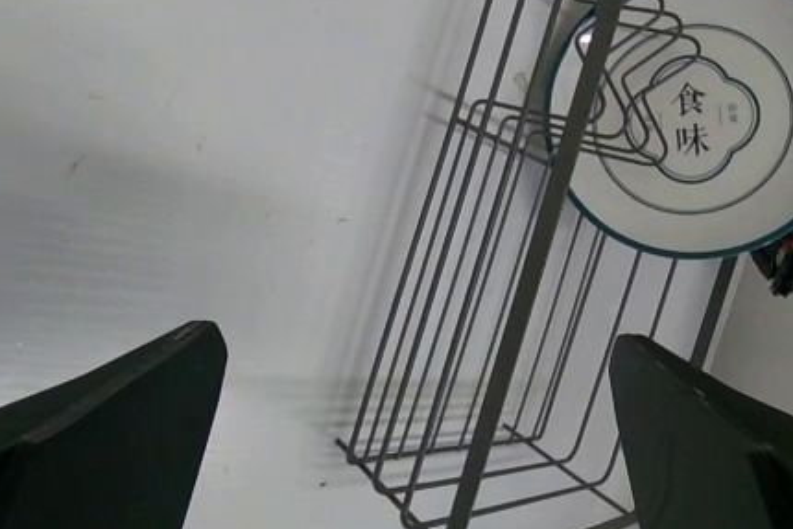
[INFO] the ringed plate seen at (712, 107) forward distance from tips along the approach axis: 27 cm
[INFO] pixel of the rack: (506, 373)
